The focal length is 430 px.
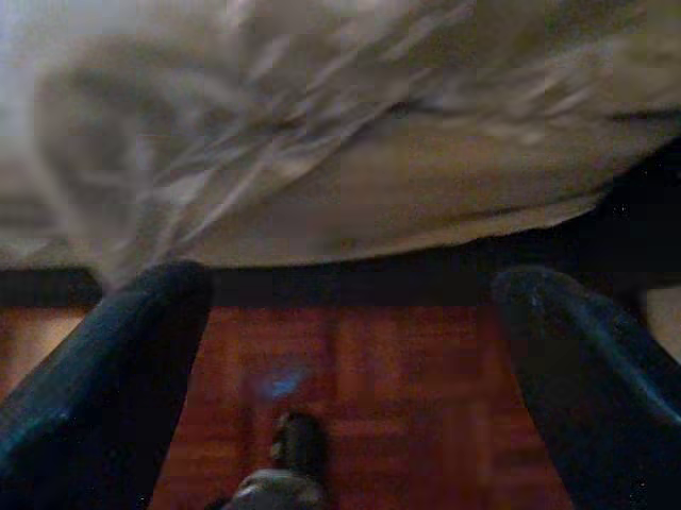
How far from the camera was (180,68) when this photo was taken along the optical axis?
0.521 ft

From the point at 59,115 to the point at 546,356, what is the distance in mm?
183

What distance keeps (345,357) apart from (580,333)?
0.632 meters

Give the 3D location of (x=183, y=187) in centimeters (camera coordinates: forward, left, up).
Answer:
(20.5, 7.5, 3.0)

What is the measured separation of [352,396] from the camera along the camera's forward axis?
679mm

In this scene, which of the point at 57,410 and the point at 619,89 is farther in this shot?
the point at 619,89

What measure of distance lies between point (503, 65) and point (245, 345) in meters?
0.571

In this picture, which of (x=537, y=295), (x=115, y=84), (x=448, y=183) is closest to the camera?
(x=537, y=295)

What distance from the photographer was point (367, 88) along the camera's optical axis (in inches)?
7.29

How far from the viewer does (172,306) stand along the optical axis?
7.7 centimetres

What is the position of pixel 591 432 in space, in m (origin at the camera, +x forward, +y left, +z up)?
(0.070, -0.041, -0.030)

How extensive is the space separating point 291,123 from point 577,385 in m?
0.159

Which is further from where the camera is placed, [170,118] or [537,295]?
[170,118]

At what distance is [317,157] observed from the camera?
8.84 inches

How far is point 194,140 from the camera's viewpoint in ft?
0.610

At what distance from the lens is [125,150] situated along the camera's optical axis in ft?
0.593

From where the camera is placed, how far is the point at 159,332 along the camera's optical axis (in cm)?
7.2

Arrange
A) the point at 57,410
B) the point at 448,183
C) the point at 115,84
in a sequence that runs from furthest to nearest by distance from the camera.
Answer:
the point at 448,183 → the point at 115,84 → the point at 57,410

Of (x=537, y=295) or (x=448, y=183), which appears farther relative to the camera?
(x=448, y=183)

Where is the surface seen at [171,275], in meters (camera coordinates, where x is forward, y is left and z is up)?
(0.083, 0.032, -0.005)

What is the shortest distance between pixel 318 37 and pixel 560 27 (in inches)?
4.10

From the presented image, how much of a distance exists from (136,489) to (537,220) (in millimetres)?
367

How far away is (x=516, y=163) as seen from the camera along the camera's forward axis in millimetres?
277
